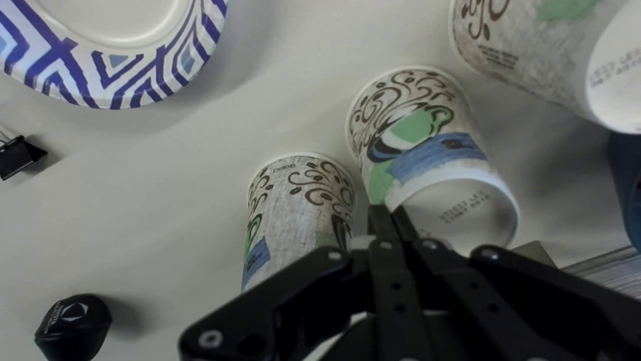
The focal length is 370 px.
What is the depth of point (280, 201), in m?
0.23
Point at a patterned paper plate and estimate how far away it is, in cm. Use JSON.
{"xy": [110, 54], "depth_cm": 22.2}
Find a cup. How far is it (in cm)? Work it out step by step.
Location: (414, 142)
Opposite edges: (368, 196), (482, 141)
Apparent size = √((482 - 368)² + (196 - 141)²) = 127 px
True size ≈ 6.1 cm
Distance from the camera = focal length · true size / apparent size = 370 · 6.1 / 127 = 17.8 cm
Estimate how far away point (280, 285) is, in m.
0.10
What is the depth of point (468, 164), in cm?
15.8
